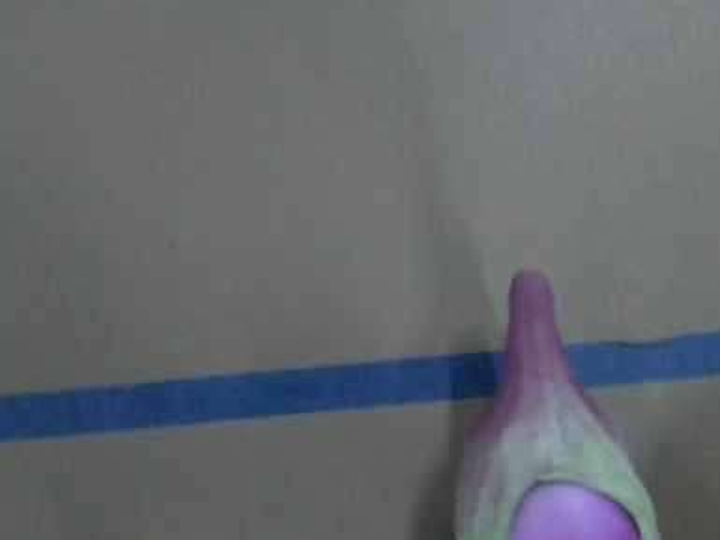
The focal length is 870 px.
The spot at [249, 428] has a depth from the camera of 7.3 in.
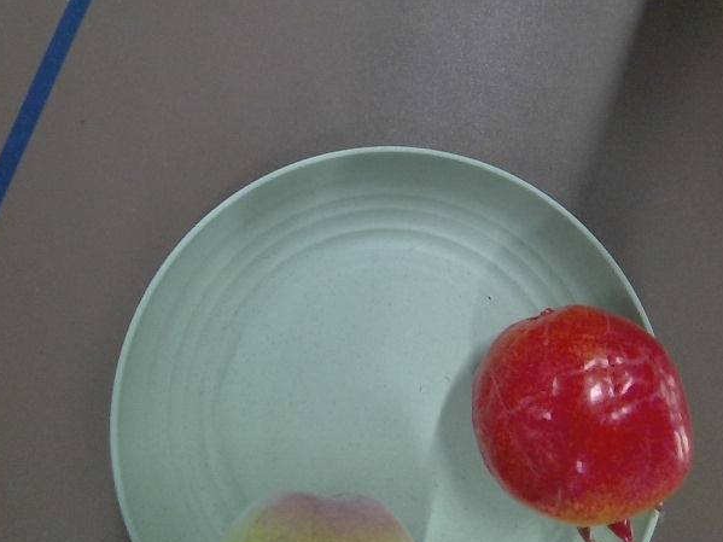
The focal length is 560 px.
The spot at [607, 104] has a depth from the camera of 10.6 in.
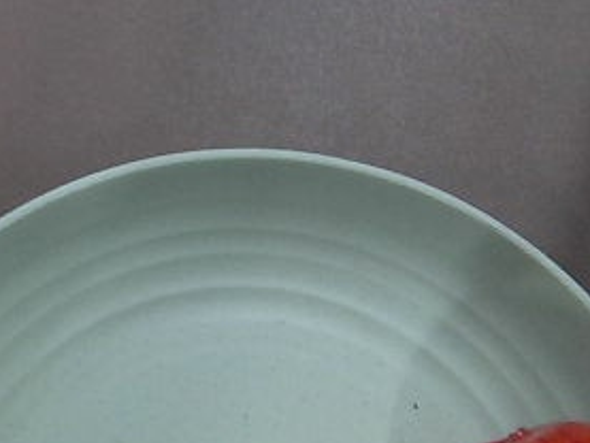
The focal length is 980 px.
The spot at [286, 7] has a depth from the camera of 11.4 in.
